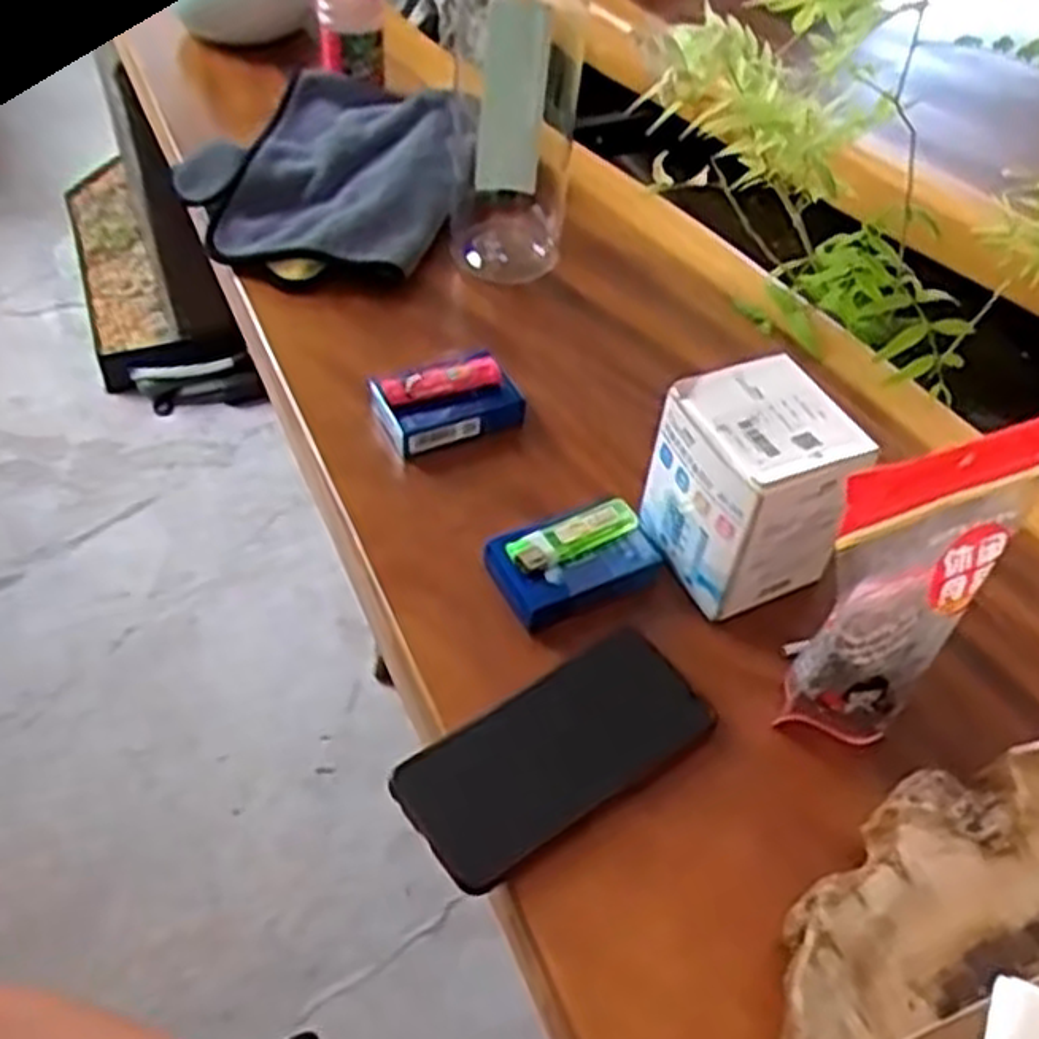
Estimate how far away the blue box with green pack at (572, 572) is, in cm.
60.3
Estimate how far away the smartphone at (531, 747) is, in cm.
53.3
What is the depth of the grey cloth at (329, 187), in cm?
85.6
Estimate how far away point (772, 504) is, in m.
0.56
